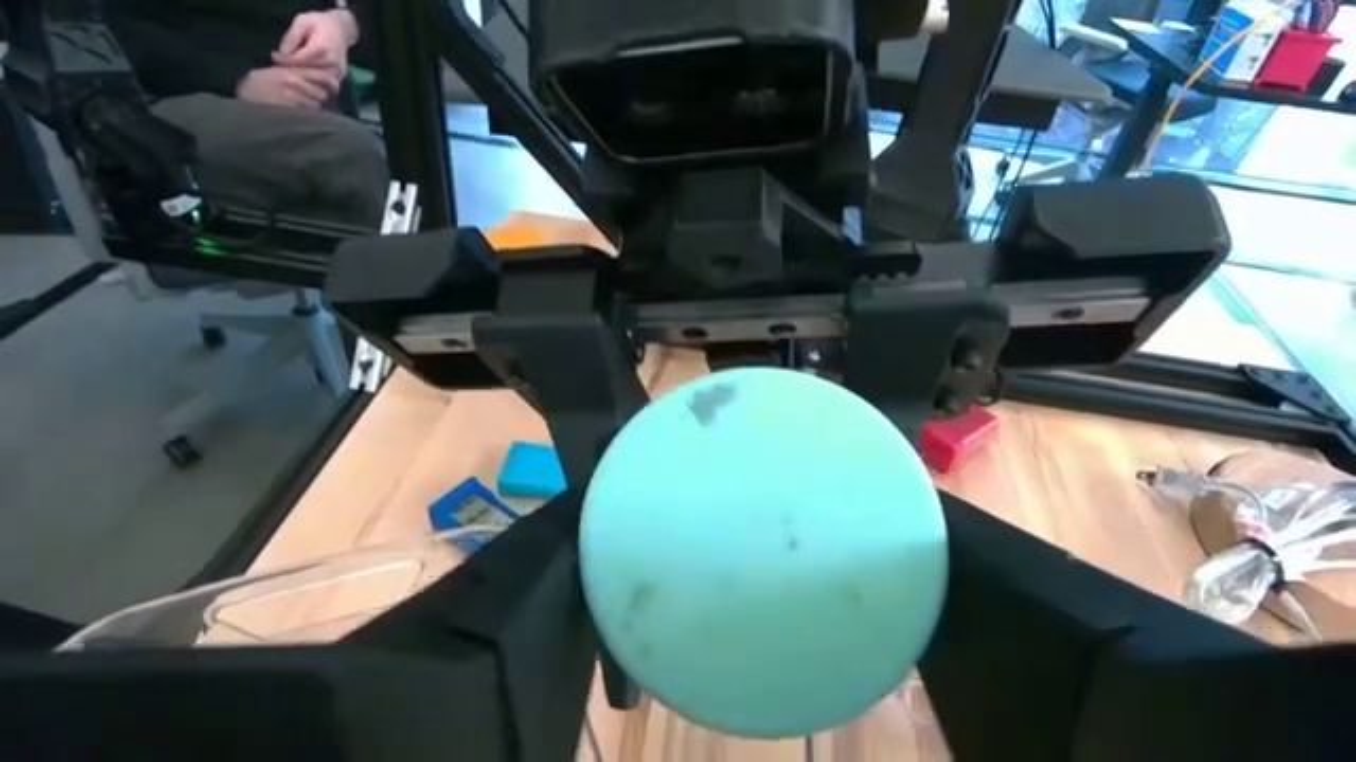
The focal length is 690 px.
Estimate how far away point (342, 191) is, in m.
1.071
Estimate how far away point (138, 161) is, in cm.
52.7
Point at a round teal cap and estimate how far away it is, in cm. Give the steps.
Location: (763, 555)
Opposite edges: (579, 553), (948, 553)
Size in pixels = 948 - 579 = 369 px
Physical size ~ 4.3 cm
Distance = focal length * physical size / size in pixels = 690 * 4.3 / 369 = 8.0 cm
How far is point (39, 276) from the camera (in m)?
1.792
